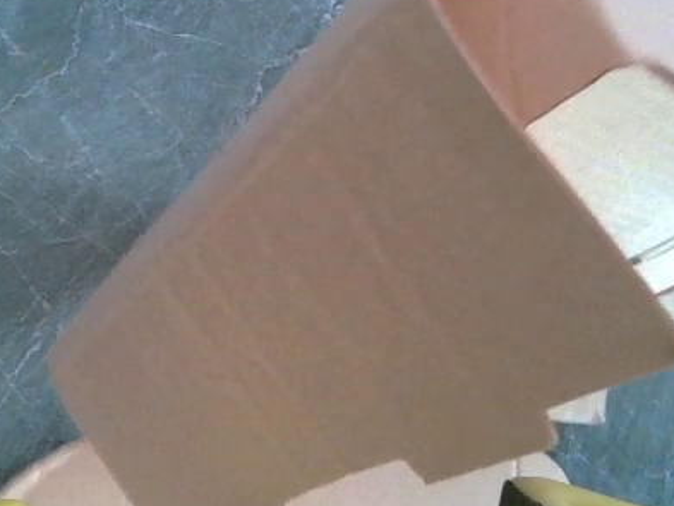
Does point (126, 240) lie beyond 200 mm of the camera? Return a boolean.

false

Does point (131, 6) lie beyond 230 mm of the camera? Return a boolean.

false

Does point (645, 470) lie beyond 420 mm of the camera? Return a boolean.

false

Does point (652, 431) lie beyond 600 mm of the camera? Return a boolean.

false

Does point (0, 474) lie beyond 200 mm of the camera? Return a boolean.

false

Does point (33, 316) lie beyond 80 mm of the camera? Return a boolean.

true

